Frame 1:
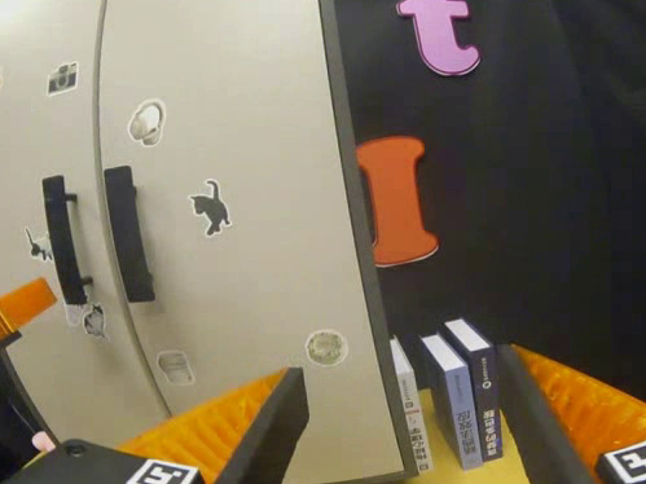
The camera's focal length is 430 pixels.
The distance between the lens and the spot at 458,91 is 32.5 inches.
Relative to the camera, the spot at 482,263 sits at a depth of 34.5 inches.
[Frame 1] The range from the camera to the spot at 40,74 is 14.7 inches.
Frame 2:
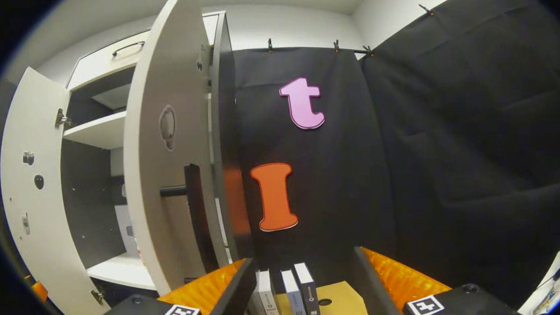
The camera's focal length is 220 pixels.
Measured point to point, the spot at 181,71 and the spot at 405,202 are 38.5 inches apart.
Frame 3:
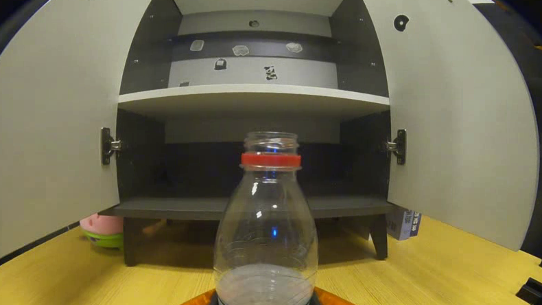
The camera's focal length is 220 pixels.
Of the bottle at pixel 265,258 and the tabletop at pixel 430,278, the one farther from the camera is the tabletop.
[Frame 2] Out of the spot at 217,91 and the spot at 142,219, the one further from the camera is the spot at 217,91.
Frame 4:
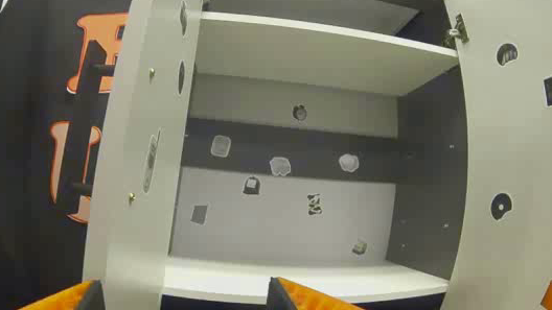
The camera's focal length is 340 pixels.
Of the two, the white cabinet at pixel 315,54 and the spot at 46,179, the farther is the spot at 46,179.
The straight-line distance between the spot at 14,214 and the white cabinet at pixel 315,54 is 35.9 inches.
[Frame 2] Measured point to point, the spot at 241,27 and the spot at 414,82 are 56.6 inches apart.
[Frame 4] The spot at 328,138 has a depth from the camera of 29.3 inches.
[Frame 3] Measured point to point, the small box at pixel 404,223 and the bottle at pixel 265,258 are 18.3 inches apart.
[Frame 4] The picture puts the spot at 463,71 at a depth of 20.1 inches.
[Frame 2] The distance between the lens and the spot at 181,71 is 9.1 inches.
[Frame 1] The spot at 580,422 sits 3.4 inches from the camera.
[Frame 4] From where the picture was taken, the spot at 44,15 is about 31.2 inches away.
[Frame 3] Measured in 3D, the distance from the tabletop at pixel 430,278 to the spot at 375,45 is 20.5 inches.
